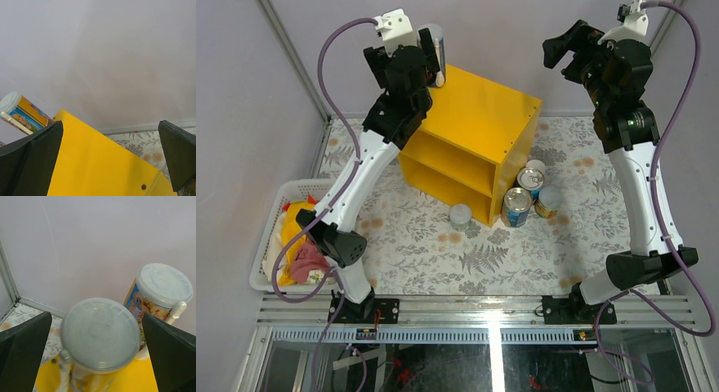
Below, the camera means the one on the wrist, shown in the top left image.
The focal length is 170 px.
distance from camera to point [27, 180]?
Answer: 0.089 meters from the camera.
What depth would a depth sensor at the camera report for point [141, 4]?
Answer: 0.379 meters.
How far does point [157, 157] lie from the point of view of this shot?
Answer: It's 0.617 meters away.
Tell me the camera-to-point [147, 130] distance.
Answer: It's 0.718 meters away.
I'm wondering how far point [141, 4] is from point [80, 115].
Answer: About 0.540 meters, straight-line.
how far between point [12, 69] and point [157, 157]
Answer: It's about 0.640 meters.
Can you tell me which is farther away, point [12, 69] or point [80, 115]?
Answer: Point [80, 115] is farther.
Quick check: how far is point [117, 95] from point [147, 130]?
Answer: approx 0.221 meters
